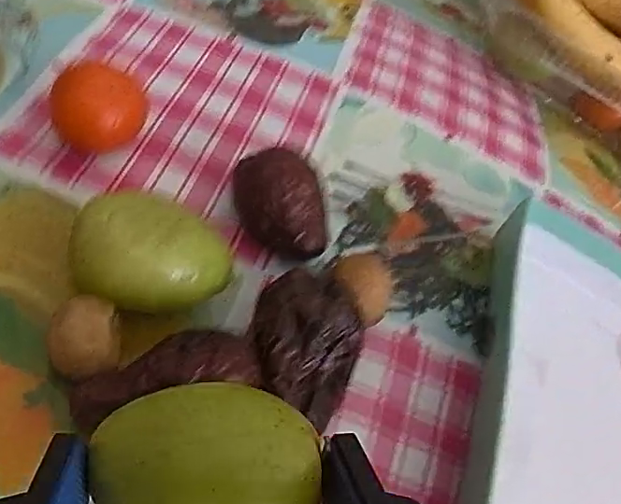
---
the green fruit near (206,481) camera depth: 9.9 cm
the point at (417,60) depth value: 32.2 cm
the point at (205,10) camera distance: 28.7 cm
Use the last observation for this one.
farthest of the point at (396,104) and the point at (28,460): the point at (396,104)
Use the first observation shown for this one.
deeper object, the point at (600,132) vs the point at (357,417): the point at (600,132)
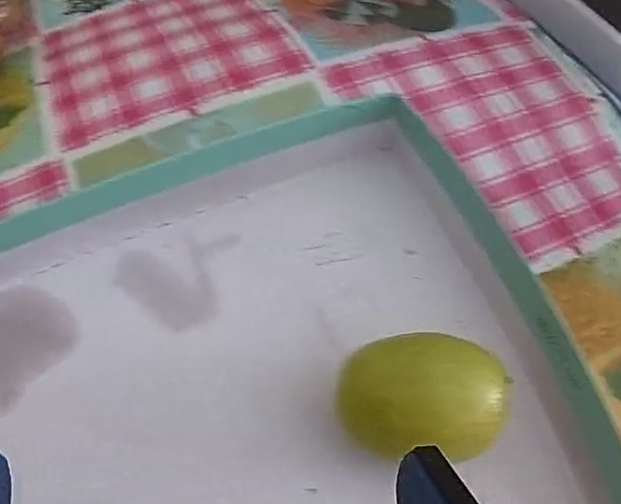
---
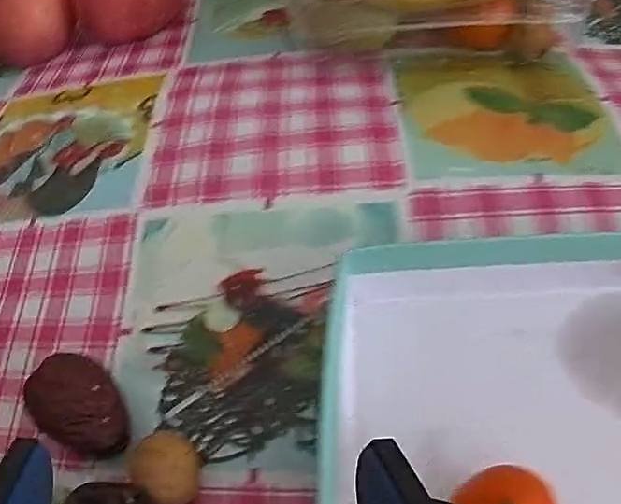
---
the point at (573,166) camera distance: 24.4 cm
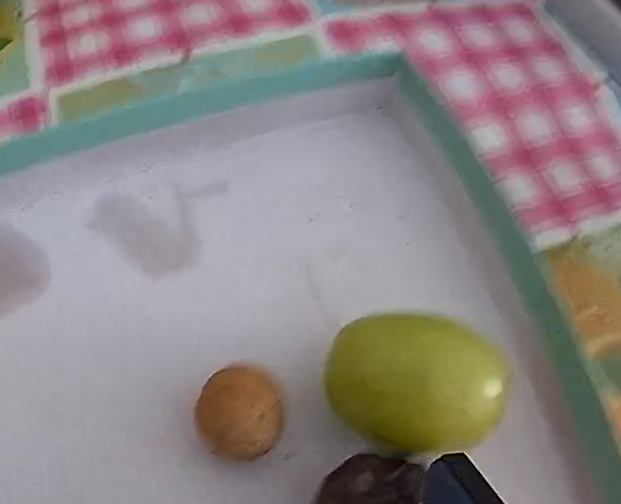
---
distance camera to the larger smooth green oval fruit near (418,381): 13.9 cm
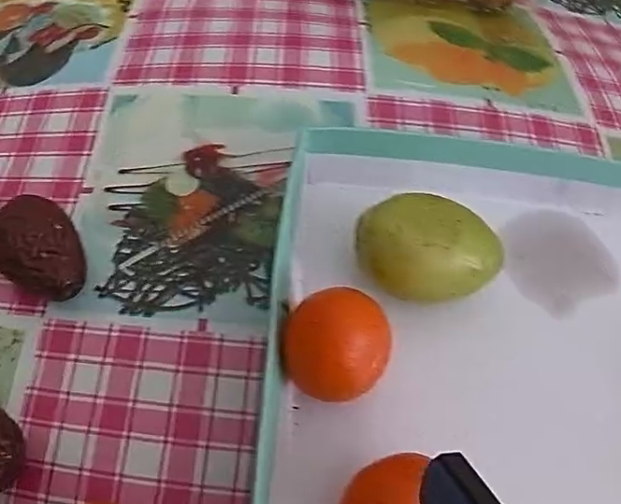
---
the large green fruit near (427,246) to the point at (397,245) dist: 1.0 cm
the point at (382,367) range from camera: 17.4 cm
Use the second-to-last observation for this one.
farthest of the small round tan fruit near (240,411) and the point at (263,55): the point at (263,55)
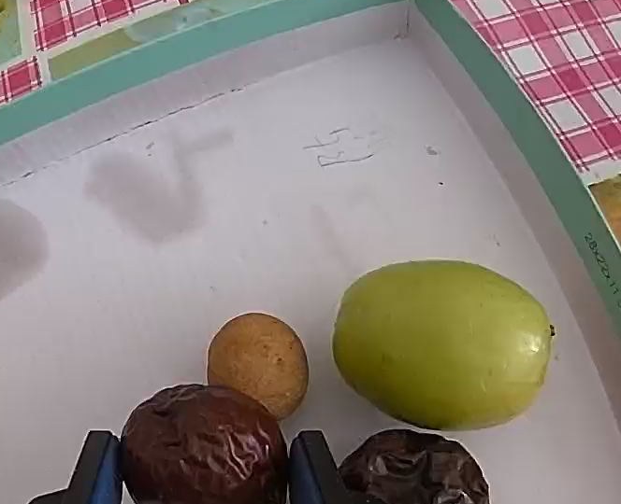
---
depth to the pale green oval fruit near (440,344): 11.6 cm
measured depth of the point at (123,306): 15.7 cm
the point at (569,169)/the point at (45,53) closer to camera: the point at (569,169)
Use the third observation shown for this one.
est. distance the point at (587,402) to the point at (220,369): 13.8 cm
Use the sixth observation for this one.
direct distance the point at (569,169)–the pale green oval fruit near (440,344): 6.3 cm
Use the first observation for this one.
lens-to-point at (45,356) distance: 16.3 cm
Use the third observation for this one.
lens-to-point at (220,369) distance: 21.1 cm
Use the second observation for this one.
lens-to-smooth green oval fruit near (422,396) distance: 14.8 cm
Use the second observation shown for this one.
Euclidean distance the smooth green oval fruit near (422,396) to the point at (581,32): 23.7 cm
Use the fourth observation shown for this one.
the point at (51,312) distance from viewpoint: 17.2 cm
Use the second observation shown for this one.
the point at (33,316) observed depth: 19.4 cm
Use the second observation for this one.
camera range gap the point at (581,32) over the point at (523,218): 5.0 cm
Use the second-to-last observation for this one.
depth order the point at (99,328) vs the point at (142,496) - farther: the point at (99,328)
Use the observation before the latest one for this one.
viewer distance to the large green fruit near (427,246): 18.2 cm
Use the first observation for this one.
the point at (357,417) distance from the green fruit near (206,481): 9.8 cm
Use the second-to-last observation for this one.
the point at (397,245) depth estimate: 18.3 cm
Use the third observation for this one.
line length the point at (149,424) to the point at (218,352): 3.8 cm
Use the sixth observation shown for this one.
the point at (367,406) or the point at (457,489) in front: the point at (457,489)
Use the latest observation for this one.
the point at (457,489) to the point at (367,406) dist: 4.1 cm
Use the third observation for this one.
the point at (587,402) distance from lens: 18.4 cm
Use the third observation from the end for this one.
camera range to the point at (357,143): 21.5 cm
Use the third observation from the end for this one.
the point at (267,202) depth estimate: 19.9 cm
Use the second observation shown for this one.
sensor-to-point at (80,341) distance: 19.0 cm
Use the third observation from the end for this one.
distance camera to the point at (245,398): 14.4 cm
